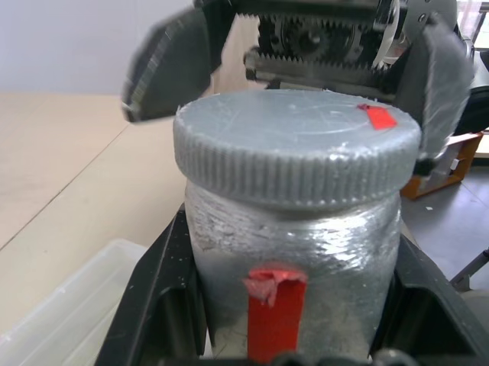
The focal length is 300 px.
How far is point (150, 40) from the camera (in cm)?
8.4
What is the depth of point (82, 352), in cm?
19.7
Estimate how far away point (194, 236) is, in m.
0.062
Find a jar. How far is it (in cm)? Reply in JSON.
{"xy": [296, 177], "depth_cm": 5.1}
